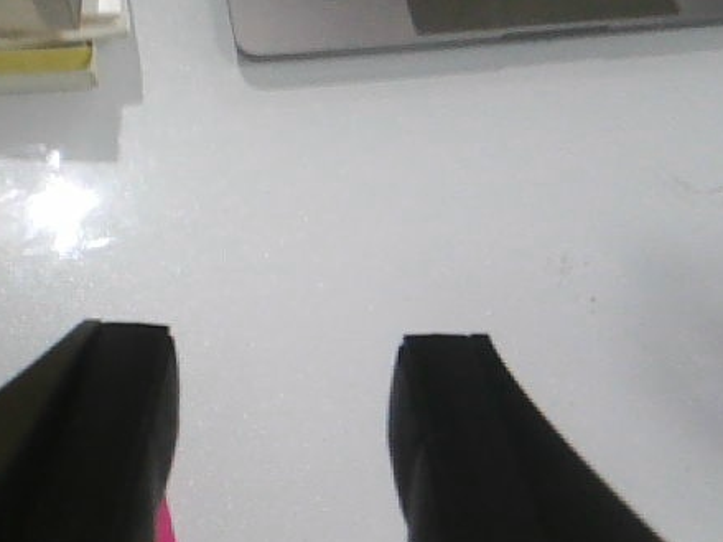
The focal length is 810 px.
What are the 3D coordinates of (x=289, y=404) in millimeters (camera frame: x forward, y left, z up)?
(305, 27, -49)

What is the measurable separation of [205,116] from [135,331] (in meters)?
0.245

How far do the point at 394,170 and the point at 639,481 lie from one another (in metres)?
0.153

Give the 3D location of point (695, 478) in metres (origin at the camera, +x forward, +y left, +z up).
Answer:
(0.324, -0.124, -0.077)

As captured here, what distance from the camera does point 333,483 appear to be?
0.297 m

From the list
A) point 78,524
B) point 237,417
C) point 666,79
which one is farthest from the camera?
point 666,79

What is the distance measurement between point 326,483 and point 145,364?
0.202m

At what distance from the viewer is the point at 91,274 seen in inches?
12.12

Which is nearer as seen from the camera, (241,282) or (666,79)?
(241,282)

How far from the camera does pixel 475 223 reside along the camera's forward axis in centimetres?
34.7

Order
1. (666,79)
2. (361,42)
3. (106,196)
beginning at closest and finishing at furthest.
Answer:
(106,196)
(361,42)
(666,79)

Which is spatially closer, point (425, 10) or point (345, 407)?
point (345, 407)

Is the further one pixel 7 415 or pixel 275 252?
pixel 275 252

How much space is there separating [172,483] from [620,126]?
25.1 centimetres

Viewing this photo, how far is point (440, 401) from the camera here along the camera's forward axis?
0.102 m

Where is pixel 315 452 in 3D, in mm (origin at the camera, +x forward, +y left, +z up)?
(300, 17, -65)

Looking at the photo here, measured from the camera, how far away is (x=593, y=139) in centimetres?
37.4

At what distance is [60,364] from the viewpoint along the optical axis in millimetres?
100

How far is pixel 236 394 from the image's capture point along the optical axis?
0.302 metres

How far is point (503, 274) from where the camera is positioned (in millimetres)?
341

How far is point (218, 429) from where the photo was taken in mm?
296

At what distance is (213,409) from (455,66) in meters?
0.192

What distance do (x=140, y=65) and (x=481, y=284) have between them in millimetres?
176
